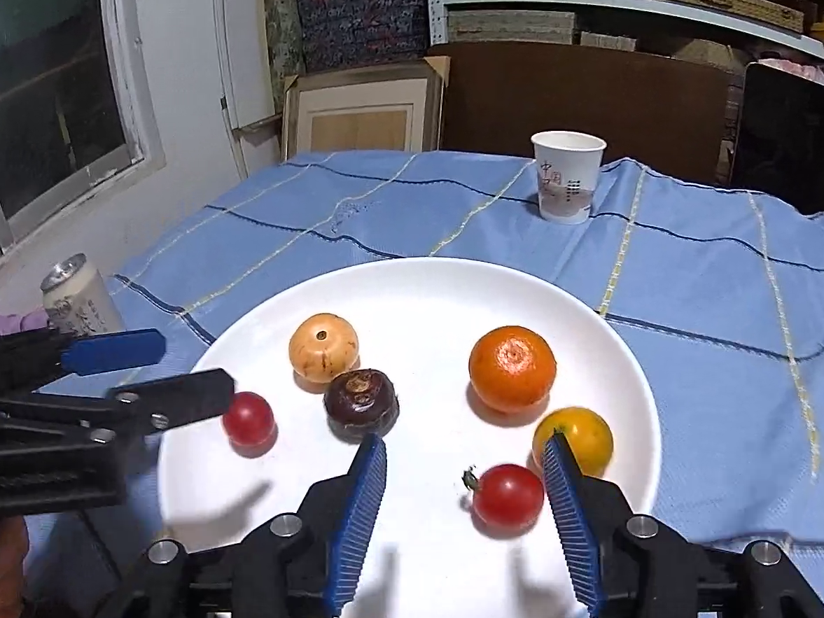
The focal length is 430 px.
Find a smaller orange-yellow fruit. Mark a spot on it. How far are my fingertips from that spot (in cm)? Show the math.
Where the fingertips would meet: pixel (470, 454), depth ~ 12.9 cm
Smaller orange-yellow fruit: pixel (325, 343), depth ~ 23.6 cm
Forward = object depth - fingertip depth = 23.6 - 12.9 = 10.7 cm
Right of the fingertips ~ -8.1 cm
Down from the fingertips ~ -3.2 cm
Distance = sqrt(forward**2 + right**2 + down**2) = sqrt(10.7**2 + (-8.1)**2 + (-3.2)**2) = 13.8 cm
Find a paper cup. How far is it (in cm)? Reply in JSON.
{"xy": [567, 157], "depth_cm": 36.7}
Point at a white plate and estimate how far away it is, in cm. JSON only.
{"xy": [447, 602], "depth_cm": 15.4}
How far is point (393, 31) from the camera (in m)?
1.186
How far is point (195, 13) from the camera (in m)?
0.887
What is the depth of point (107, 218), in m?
0.933
